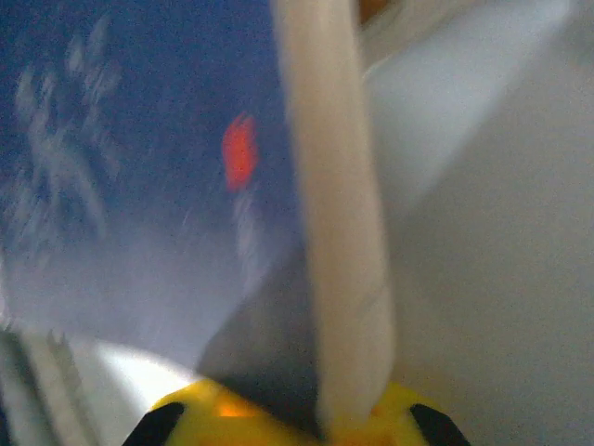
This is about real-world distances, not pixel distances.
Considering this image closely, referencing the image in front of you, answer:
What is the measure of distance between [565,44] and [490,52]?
1.4cm

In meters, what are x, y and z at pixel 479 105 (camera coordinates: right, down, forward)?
(0.045, -0.030, 0.090)

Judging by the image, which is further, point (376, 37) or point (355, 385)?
point (376, 37)

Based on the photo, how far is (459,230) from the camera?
0.318ft

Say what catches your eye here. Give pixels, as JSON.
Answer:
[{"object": "book", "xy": [139, 158]}]

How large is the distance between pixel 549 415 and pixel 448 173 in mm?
65

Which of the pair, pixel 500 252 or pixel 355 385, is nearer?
pixel 355 385

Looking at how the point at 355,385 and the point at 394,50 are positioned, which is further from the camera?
the point at 394,50

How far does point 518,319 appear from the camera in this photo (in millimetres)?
91

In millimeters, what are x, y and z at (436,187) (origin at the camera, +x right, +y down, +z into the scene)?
(38, -10, 98)

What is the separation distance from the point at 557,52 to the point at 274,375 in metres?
0.092

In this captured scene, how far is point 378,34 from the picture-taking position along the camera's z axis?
98 millimetres

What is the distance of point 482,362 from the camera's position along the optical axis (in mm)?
96

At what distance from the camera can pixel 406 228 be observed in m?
0.104

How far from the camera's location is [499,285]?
9.3 cm

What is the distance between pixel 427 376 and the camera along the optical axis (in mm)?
102

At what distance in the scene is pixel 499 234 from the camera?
9.2 cm

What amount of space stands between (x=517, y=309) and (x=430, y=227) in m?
0.029
